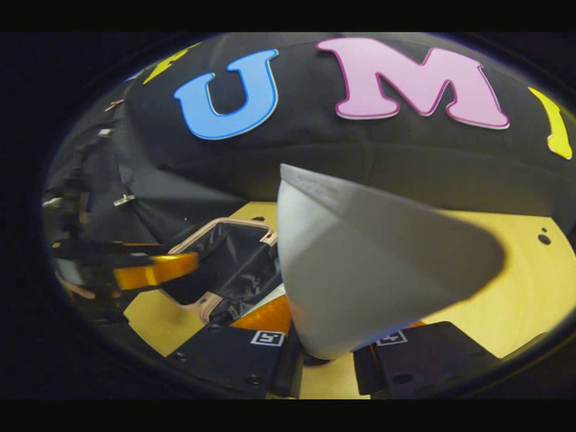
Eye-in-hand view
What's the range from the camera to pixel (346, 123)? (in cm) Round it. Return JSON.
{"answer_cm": 32}
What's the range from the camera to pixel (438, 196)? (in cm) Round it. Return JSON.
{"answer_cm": 34}
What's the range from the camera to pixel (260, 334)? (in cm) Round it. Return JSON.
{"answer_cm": 7}
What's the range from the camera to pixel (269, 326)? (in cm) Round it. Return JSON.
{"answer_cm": 8}
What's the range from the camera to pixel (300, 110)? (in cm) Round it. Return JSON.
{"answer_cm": 34}
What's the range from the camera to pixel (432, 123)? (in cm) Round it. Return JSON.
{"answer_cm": 22}
